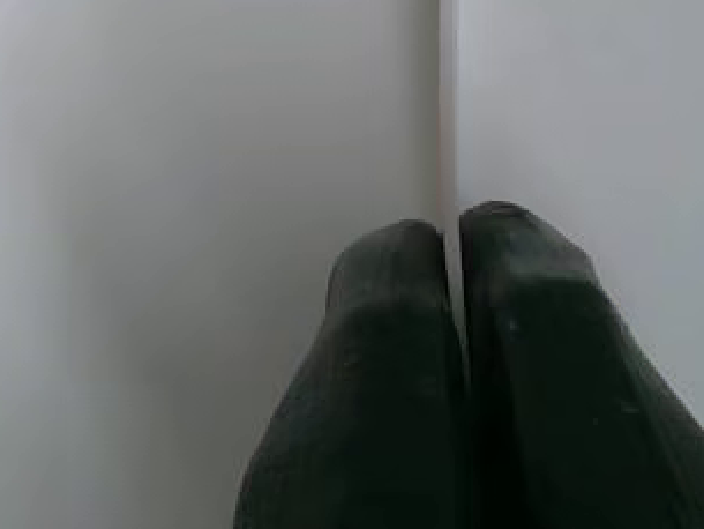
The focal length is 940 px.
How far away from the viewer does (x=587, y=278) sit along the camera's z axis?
0.08 meters

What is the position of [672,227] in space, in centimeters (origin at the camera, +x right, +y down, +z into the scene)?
(4.0, -0.5, 11.8)

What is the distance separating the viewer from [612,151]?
123mm

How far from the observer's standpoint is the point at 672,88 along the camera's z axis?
12.5 cm

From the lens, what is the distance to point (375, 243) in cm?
9.3

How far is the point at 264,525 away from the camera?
0.210 ft

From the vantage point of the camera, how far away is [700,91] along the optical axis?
124 millimetres

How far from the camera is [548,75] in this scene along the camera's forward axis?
0.423 feet

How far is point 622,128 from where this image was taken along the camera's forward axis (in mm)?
124

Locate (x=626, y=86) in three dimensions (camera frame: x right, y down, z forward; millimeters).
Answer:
(37, -24, 126)

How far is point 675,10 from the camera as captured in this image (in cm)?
12.8
